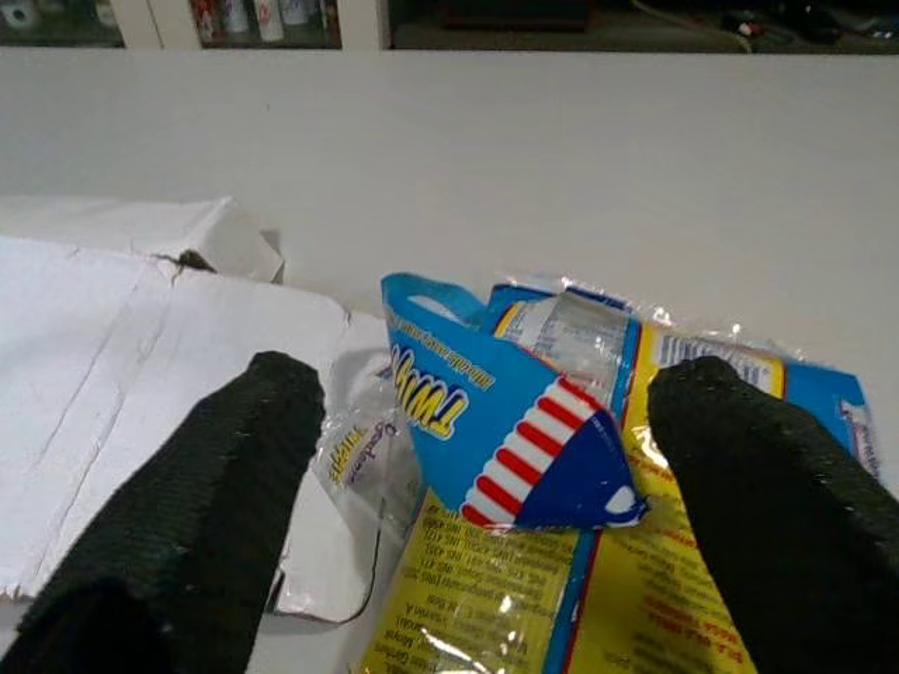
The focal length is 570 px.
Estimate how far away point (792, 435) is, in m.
0.069
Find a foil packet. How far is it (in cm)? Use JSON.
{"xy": [563, 464], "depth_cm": 11.6}
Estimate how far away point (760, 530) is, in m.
0.072
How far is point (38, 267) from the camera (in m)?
0.191
